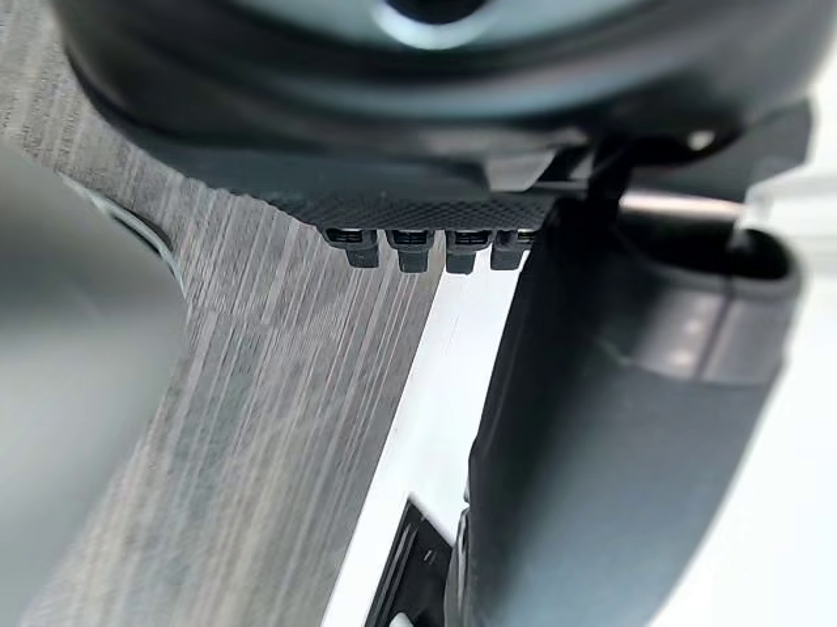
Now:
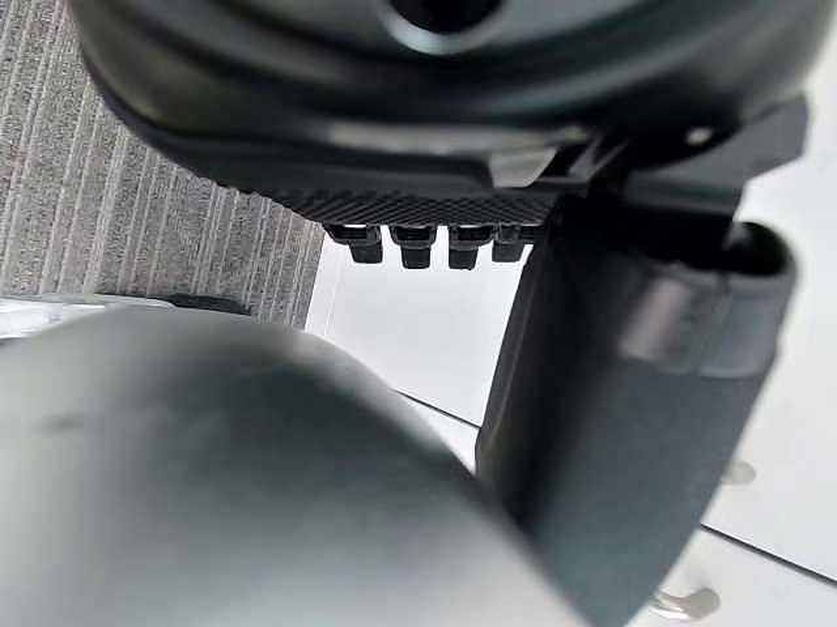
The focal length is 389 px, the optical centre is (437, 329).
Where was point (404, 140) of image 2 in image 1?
moved
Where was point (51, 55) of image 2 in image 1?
out of view
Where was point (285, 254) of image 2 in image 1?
hidden
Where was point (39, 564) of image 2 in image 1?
out of view
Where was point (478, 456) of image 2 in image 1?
on the gripper
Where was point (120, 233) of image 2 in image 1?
hidden
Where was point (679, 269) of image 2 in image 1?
on the gripper
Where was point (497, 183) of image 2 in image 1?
on the gripper
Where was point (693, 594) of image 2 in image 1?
out of view
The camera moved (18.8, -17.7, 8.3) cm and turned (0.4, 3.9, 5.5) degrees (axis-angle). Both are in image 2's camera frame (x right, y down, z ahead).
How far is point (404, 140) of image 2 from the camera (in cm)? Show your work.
Same point in image 1: it moved, so can't triangulate
Depth ≈ 5.0 cm
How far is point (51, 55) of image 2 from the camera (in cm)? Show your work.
Same point in image 1: out of view, so can't triangulate
Depth ≈ 47.0 cm
